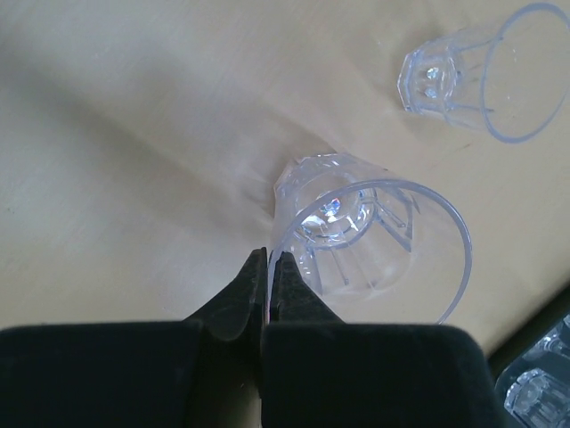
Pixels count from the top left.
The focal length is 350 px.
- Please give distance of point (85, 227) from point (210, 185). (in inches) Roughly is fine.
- The vector from point (85, 227) to point (210, 185) has a length of 3 inches.
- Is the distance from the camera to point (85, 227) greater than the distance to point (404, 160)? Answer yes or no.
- No
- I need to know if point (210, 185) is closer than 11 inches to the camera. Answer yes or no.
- Yes
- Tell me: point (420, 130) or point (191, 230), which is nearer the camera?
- Of point (191, 230) and point (420, 130), the one nearer the lens is point (191, 230).
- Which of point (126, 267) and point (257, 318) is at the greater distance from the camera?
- Looking at point (126, 267) and point (257, 318), the one further back is point (126, 267).
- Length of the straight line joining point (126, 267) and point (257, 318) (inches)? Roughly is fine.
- A string stretched from point (126, 267) to point (257, 318) would measure 6 inches.
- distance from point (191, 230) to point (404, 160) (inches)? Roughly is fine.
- Taking depth into account, point (191, 230) and point (404, 160) are 6 inches apart.
